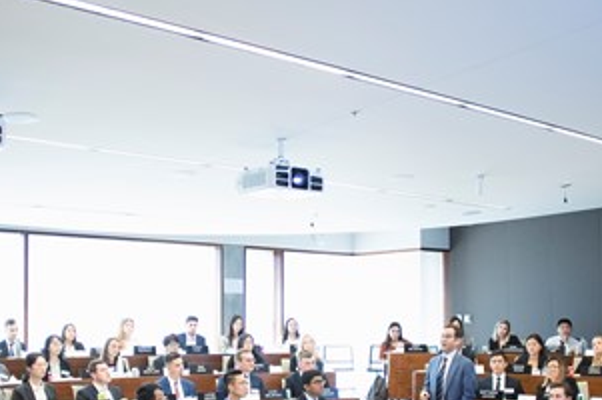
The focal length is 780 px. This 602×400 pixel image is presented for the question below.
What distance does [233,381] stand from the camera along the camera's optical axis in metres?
6.10

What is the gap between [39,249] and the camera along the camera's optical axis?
12744mm

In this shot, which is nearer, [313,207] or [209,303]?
[313,207]

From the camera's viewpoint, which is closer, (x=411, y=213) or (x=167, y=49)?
(x=167, y=49)

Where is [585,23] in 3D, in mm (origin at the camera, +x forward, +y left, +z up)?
(4476, -1535, 947)

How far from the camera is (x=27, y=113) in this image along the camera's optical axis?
593 cm

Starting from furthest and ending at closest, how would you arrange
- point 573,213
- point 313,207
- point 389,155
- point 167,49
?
point 573,213, point 313,207, point 389,155, point 167,49

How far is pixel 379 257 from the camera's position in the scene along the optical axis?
16.6 metres

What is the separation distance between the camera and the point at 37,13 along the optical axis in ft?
13.3

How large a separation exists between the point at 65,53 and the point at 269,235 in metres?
10.7

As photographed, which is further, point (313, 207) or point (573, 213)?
point (573, 213)

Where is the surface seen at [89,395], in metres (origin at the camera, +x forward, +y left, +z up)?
(6.99, 1.98, -1.82)

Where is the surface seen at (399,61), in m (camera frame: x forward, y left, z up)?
(4.96, -0.59, 0.84)

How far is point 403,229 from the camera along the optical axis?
14695 millimetres

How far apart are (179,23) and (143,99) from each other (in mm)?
1491

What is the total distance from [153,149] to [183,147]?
30 cm

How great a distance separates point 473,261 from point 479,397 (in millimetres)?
7696

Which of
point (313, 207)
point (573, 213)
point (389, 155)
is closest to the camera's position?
point (389, 155)

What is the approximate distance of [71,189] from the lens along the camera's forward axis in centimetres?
914

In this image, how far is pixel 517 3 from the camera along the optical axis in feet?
13.6

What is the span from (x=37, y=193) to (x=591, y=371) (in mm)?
6777

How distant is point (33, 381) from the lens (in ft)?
23.3

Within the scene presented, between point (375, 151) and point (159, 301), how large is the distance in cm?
779
